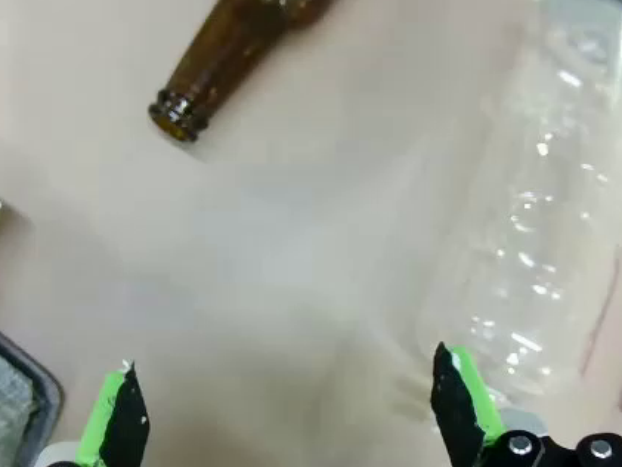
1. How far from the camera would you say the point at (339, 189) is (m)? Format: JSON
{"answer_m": 0.264}
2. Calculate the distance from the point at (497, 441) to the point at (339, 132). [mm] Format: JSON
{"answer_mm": 192}
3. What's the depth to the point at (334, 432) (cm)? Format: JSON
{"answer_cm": 25.0}
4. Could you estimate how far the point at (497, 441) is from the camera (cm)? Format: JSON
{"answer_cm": 10.1}
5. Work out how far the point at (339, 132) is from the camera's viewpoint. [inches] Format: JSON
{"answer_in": 10.5}
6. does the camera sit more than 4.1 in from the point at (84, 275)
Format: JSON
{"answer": true}
